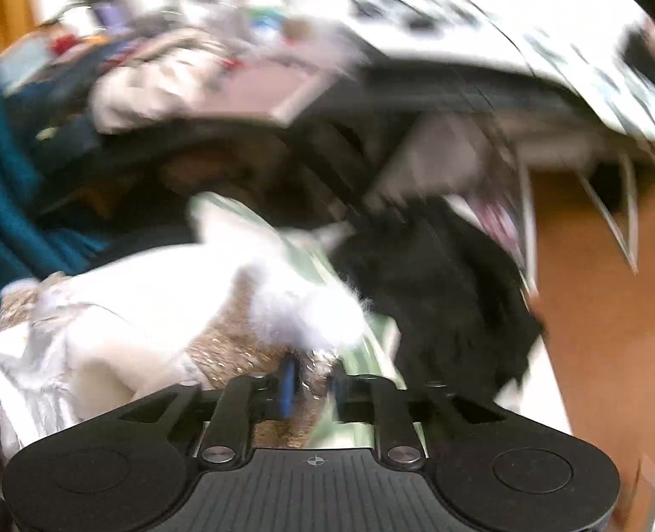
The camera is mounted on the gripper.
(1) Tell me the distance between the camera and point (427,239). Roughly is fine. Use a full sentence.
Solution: The camera's distance to point (427,239) comes out to 44 centimeters.
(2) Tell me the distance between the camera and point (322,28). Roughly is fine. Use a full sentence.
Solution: The camera's distance to point (322,28) comes out to 48 centimeters.
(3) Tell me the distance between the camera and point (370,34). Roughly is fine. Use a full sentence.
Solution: The camera's distance to point (370,34) comes out to 41 centimeters.
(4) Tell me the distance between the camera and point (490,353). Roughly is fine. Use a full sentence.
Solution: The camera's distance to point (490,353) comes out to 33 centimeters.
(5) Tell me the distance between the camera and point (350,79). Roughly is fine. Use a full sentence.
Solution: The camera's distance to point (350,79) comes out to 39 centimeters.
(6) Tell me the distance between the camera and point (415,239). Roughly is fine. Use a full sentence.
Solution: The camera's distance to point (415,239) comes out to 44 centimeters.
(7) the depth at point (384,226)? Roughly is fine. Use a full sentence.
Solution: Point (384,226) is at a depth of 45 centimeters.
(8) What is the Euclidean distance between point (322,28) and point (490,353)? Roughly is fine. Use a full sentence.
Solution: Point (490,353) lies at a distance from point (322,28) of about 61 centimeters.
